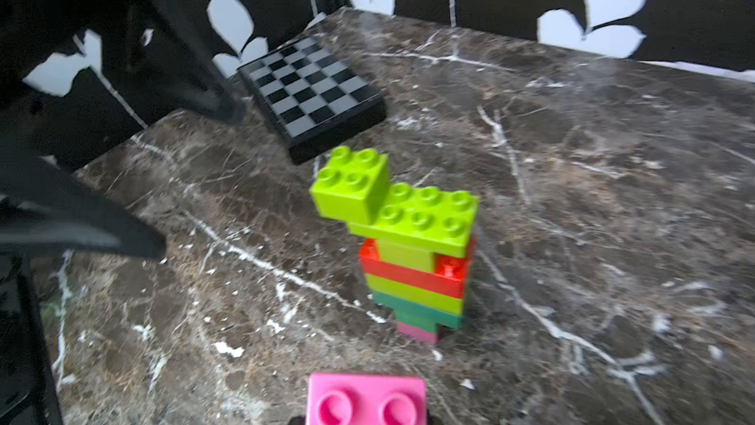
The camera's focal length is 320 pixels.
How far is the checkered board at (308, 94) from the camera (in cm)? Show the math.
Actual size ≈ 14.1 cm
Endpoints: (267, 117), (352, 71)
Size in pixels = √((352 − 267)² + (117 − 71)²) = 97 px
Distance = focal length × actual size ÷ size in pixels = 320 × 14.1 ÷ 97 = 46.5 cm
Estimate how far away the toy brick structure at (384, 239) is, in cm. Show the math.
Actual size ≈ 9.0 cm
Endpoints: (318, 209), (468, 277)
Size in pixels = √((468 − 318)² + (277 − 209)²) = 165 px
Distance = focal length × actual size ÷ size in pixels = 320 × 9.0 ÷ 165 = 17.5 cm
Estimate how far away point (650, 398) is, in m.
0.21
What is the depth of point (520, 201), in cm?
31.8
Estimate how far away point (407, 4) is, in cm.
64.3
